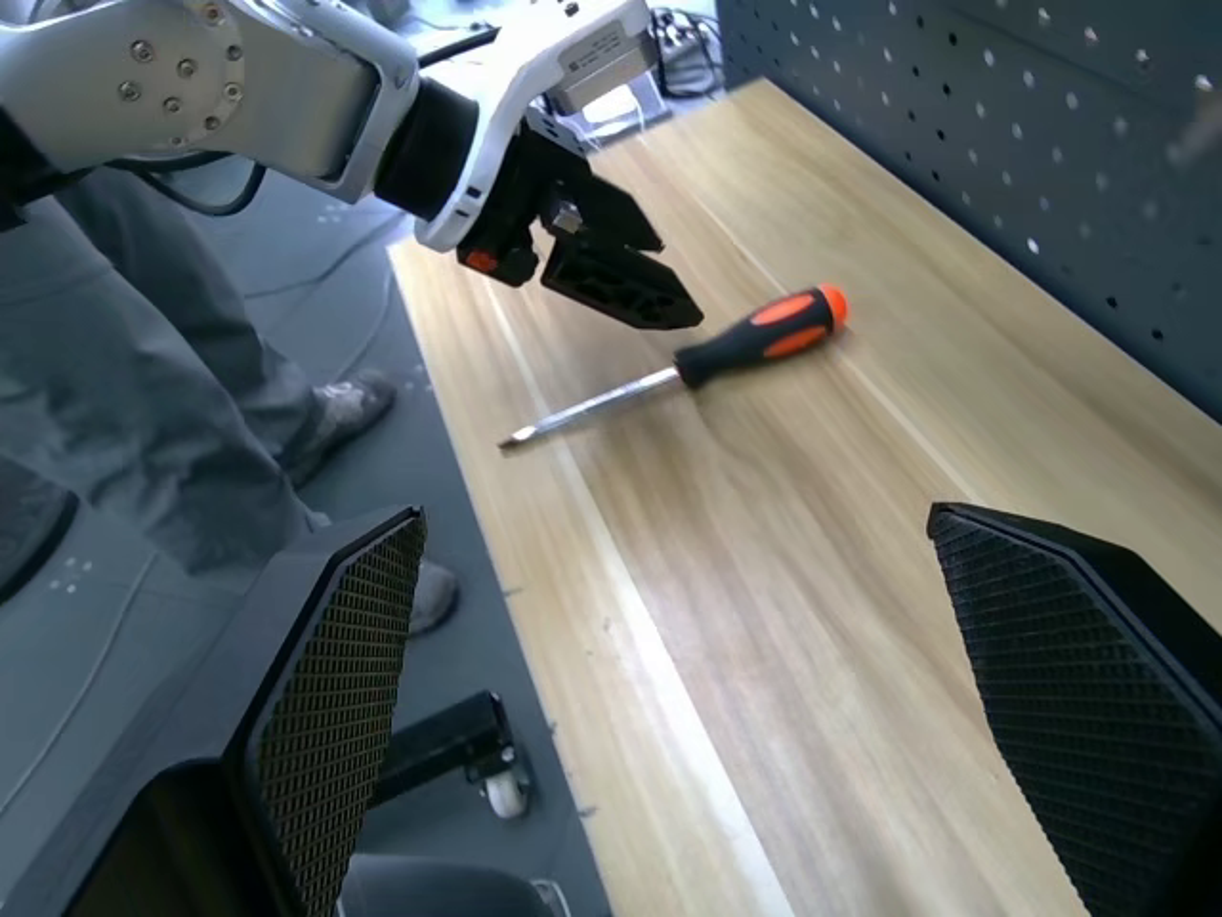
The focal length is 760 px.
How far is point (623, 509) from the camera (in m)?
0.336
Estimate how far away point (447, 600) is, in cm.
107.7
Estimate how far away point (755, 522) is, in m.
0.316
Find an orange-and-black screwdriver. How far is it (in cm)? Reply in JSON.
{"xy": [783, 329], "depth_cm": 35.4}
